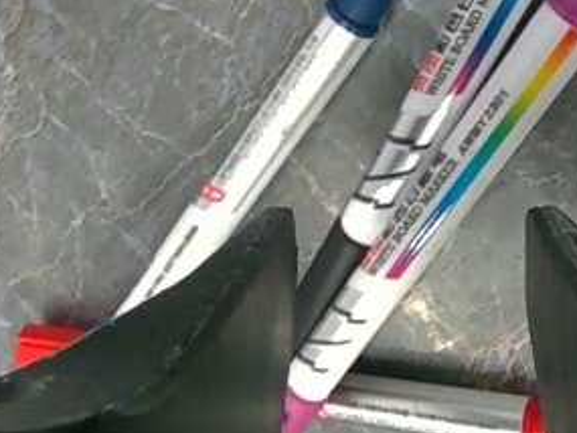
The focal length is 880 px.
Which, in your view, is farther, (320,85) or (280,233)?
(320,85)

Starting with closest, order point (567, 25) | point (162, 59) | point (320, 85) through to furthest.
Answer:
point (567, 25) → point (320, 85) → point (162, 59)

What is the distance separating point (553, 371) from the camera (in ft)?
0.38

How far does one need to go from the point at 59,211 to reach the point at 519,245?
11.5cm

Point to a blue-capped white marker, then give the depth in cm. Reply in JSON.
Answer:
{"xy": [276, 144], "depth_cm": 17.0}

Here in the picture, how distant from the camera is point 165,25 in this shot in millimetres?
181

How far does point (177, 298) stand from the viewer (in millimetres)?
106

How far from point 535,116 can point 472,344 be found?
0.06 metres

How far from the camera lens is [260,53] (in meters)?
0.17

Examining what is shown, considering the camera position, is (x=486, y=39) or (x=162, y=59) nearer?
(x=486, y=39)

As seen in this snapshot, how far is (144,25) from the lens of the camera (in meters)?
0.18

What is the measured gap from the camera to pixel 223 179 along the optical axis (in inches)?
6.97

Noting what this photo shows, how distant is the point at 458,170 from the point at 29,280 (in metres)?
0.13

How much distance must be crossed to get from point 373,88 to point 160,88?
0.05 meters

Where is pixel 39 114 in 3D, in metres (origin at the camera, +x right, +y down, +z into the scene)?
(-0.056, -0.024, 0.210)

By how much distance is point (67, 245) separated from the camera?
226 millimetres

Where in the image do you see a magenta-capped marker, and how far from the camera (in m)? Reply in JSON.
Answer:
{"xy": [488, 124], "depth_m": 0.142}

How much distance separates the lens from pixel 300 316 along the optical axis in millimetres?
181

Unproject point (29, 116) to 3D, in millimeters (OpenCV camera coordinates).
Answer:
(-59, -24, 212)
